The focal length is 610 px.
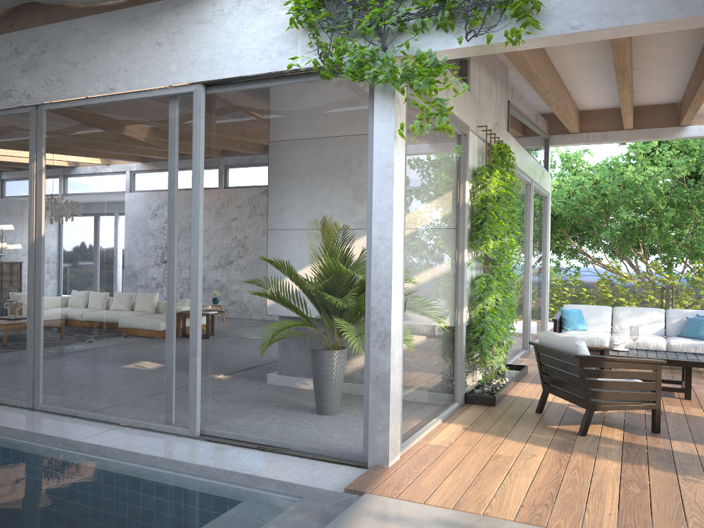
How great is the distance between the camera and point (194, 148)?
4.71 metres

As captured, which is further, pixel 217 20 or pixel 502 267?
pixel 502 267

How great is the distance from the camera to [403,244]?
4.25 meters

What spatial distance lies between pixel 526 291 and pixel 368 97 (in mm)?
5962

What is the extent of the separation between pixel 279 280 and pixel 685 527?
115 inches

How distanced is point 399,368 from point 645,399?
2.22 meters

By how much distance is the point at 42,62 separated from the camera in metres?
5.41

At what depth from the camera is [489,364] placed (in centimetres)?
593

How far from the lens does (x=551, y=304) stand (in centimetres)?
1520

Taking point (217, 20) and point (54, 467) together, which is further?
point (217, 20)

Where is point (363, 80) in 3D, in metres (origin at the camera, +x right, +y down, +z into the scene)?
(0.08, -1.23, 4.08)

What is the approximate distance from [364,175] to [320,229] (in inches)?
19.6

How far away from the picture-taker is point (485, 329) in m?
5.94

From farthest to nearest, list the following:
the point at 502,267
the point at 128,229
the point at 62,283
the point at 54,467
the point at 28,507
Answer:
1. the point at 502,267
2. the point at 62,283
3. the point at 128,229
4. the point at 54,467
5. the point at 28,507

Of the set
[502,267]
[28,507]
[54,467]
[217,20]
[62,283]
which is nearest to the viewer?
[28,507]

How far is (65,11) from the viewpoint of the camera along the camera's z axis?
532 centimetres

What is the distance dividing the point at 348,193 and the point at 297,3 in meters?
1.34

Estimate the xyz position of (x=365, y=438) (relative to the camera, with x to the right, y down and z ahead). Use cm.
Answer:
(9, 120, 419)

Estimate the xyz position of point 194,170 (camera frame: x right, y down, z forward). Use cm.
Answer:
(-121, -72, 471)

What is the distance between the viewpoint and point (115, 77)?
505 centimetres

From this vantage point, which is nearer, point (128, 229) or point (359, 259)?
point (359, 259)

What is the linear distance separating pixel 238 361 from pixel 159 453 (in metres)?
0.84

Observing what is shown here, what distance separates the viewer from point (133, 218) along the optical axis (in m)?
4.98
